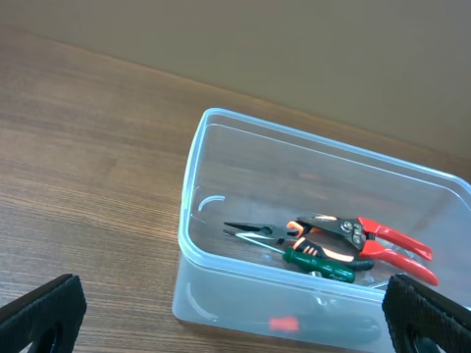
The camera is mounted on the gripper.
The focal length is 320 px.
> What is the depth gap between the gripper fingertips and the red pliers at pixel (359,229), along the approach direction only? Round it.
23 cm.
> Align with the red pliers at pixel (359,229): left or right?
Right.
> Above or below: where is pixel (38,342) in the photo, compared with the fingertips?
Below.
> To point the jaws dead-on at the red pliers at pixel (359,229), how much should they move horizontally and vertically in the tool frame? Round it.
Right 14 cm / down 14 cm.
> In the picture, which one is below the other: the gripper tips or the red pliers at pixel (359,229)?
The gripper tips.
